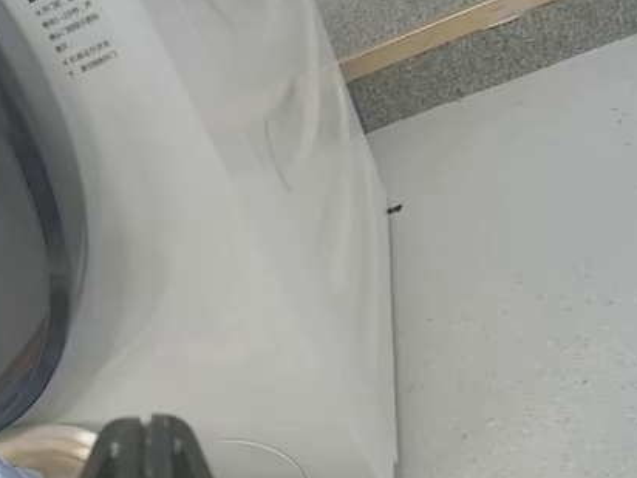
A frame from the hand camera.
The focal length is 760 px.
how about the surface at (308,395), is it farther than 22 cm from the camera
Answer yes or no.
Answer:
yes
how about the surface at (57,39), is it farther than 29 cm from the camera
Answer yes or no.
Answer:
yes
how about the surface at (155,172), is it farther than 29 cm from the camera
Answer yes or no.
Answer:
yes
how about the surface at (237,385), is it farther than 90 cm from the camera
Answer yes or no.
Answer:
no
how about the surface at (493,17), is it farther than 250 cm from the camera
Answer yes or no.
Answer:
no
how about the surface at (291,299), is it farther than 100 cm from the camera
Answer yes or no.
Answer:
no
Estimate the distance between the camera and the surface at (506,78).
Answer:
110.0 cm
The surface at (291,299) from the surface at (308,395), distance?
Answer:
8.7 cm
